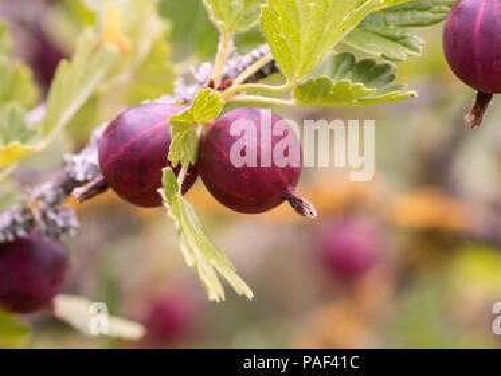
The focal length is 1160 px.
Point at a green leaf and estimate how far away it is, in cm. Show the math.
Position in the image: (199, 243)
Endpoints: (163, 171), (249, 298)
Span in pixels = √((249 − 163)² + (298 − 171)²) = 153 px
Physical span ≈ 2.5 cm
Depth = focal length × physical span / span in pixels = 1160 × 2.5 / 153 = 19.0 cm
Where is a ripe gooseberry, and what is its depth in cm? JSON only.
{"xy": [494, 42], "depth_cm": 19.6}
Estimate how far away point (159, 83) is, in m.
0.273
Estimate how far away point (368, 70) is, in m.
0.218
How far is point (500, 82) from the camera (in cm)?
19.8
